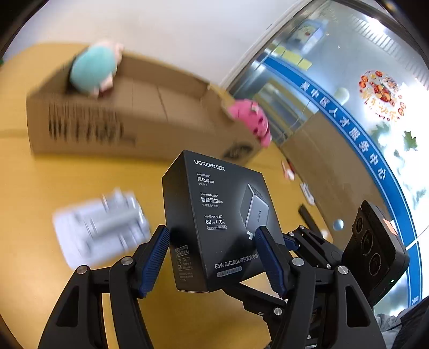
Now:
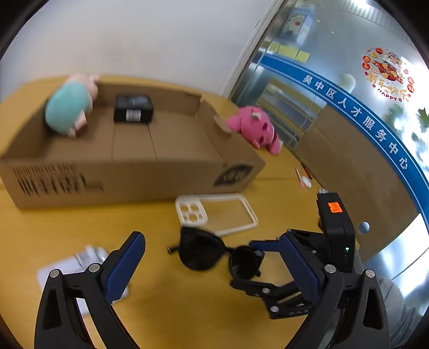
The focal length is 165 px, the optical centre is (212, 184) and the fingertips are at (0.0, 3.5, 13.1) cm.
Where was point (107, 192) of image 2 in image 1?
[137, 146]
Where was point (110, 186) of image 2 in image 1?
[143, 141]
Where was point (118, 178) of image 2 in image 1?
[152, 134]
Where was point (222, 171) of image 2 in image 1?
[231, 146]
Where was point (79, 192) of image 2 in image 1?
[111, 142]
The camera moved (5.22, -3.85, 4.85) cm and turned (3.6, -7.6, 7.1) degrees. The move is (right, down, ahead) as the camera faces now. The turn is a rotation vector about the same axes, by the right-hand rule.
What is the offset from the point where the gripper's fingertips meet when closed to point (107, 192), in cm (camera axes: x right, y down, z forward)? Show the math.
Same point in image 1: (137, 146)
Lens distortion: too large to triangulate
Depth by eye ≈ 18.2 cm
Right of the camera ≈ -13.6 cm
Down from the camera ≈ 1.1 cm
Offset = (right, down, depth) − fingertips = (-13.6, 1.1, 18.2) − (0.0, 3.5, 13.1) = (-13.6, -2.4, 5.1) cm
Between the fingers? no
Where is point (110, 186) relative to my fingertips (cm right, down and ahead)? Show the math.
Same point in image 1: (143, 141)
Lens distortion: too large to triangulate
Depth by eye ≈ 17.7 cm
Right of the camera ≈ -12.6 cm
Down from the camera ≈ 0.3 cm
Offset = (right, down, depth) − fingertips = (-12.6, 0.3, 17.7) − (0.0, 3.5, 13.1) = (-12.6, -3.2, 4.6) cm
Between the fingers? no
